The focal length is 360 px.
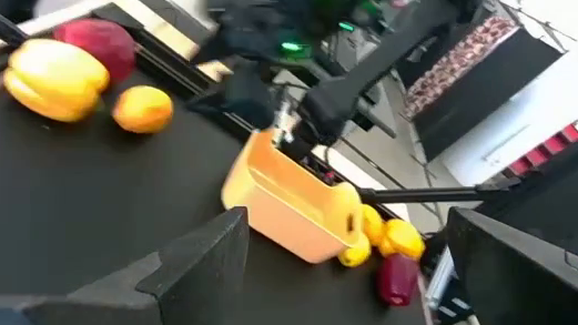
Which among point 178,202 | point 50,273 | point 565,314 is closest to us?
point 565,314

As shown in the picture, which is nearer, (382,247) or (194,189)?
(194,189)

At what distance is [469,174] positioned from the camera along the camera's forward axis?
4636 millimetres

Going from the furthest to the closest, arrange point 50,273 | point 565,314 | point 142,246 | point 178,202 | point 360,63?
point 360,63 > point 178,202 > point 142,246 > point 50,273 > point 565,314

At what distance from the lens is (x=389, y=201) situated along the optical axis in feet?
2.208

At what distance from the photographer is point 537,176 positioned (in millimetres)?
604

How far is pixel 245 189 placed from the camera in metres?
0.455

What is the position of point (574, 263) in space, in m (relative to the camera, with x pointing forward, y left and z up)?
(0.065, -0.056, -0.020)

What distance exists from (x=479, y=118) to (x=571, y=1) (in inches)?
57.31

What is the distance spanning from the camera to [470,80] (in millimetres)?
4555

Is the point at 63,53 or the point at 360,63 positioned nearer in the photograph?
the point at 63,53

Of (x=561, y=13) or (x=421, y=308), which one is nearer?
(x=421, y=308)

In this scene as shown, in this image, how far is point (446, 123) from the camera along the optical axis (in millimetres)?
4473

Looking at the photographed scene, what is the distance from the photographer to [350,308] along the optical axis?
521 mm

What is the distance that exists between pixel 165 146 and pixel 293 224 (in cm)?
20.0

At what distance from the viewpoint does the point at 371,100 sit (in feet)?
3.316

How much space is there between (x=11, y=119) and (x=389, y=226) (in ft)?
1.872

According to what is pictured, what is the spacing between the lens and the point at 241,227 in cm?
10.0

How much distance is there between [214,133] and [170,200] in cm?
16.4

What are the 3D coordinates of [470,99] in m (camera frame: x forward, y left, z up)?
(4.344, -2.296, 0.797)

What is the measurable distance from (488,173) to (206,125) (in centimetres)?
482.1

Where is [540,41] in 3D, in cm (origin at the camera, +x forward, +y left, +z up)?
(380.1, -284.4, 136.7)

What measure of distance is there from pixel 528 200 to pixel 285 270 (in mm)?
469
